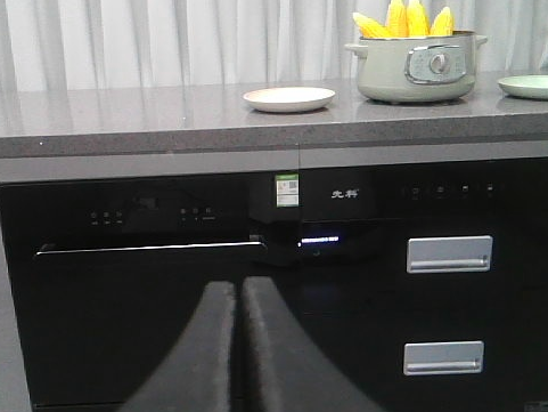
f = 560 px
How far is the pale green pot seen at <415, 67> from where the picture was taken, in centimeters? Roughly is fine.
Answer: Approx. 112 centimeters.
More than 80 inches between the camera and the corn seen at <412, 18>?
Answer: No.
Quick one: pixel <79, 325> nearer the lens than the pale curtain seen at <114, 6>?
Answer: Yes.
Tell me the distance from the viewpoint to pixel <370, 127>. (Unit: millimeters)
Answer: Approx. 1053 millimeters.
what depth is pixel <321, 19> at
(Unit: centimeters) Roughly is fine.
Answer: Approx. 158 centimeters.
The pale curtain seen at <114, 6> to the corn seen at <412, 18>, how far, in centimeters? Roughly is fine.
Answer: Approx. 83 centimeters.
